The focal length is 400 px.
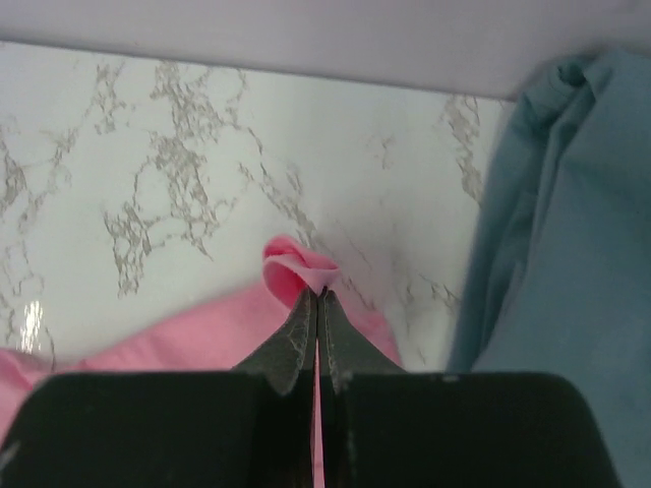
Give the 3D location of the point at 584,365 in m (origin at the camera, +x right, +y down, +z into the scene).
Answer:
(0.102, 0.047, 0.154)

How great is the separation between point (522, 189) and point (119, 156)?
22.1 cm

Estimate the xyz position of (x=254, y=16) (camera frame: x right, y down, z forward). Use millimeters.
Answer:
(-32, -107, 186)

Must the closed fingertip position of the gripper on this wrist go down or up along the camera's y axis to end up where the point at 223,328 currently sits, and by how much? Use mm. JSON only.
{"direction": "down", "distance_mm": 24}

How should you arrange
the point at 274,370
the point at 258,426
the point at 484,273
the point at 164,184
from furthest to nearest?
the point at 164,184
the point at 484,273
the point at 274,370
the point at 258,426

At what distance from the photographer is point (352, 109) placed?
224 mm

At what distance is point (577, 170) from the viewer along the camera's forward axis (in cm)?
16.7

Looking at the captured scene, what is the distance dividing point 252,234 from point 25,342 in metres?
0.14

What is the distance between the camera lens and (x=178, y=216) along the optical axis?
0.22 meters

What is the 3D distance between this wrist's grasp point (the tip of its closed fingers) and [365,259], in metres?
0.07

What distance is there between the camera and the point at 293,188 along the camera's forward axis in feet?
0.73

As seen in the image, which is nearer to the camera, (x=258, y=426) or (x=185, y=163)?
(x=258, y=426)

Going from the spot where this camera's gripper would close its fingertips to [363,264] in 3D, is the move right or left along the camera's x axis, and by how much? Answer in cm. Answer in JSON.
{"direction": "right", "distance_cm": 2.3}

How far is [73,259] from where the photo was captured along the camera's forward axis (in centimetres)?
22.4

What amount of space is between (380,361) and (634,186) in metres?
0.14

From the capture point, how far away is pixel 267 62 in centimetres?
22.4

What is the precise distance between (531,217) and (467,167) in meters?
0.04

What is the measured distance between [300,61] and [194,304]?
146 mm

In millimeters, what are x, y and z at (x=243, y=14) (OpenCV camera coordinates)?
(-38, -108, 185)

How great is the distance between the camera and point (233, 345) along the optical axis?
0.683 ft

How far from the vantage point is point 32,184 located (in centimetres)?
23.0

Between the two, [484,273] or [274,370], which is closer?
[274,370]

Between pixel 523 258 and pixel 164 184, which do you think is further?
pixel 164 184

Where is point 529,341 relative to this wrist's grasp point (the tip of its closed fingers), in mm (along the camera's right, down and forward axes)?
(84, 18, 8)

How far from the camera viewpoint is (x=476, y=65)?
0.20 meters

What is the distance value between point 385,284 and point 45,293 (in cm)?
19.1

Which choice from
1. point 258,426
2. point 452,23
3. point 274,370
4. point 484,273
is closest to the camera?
point 258,426
